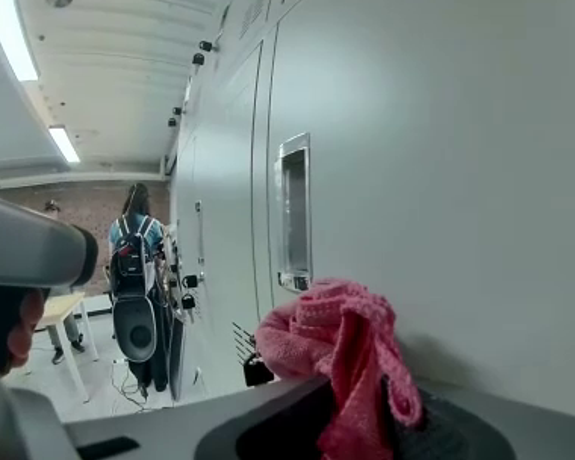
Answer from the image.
Work out how far the pale grey metal locker door @ 554,155 is from the camera's viewpoint.
[a] 0.040 metres [b] 0.130 metres [c] 0.022 metres [d] 0.072 metres
=> a
Does the spot at 354,338 or the recessed chrome handle @ 294,214 sit farther from the camera?
[a] the recessed chrome handle @ 294,214 [b] the spot at 354,338
=> a
Depth estimate for the spot at 438,195, please.
[a] 0.052 metres [b] 0.077 metres [c] 0.113 metres [d] 0.167 metres
=> b
How far away does the spot at 268,205 sit from the point where this was shot?
[a] 0.285 metres [b] 0.129 metres [c] 0.192 metres [d] 0.424 metres
=> c
Estimate the real-world distance between the spot at 268,205 and the recessed chrome handle @ 294,214.
[a] 0.069 metres [b] 0.038 metres [c] 0.125 metres
=> b
Which is the more faraway one, the spot at 292,65 or the spot at 533,403?
[a] the spot at 533,403 [b] the spot at 292,65
=> b
How far is it from the pale grey metal locker door @ 554,155 over to the spot at 533,403?
[a] 0.092 metres [b] 0.142 metres [c] 0.059 metres
=> a
